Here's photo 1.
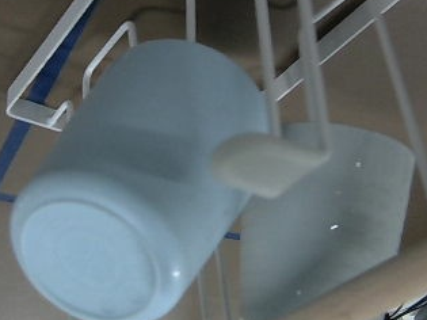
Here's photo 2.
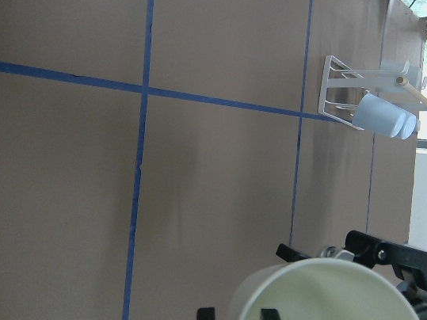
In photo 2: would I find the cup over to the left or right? right
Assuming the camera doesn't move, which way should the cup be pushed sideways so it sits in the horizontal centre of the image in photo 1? right
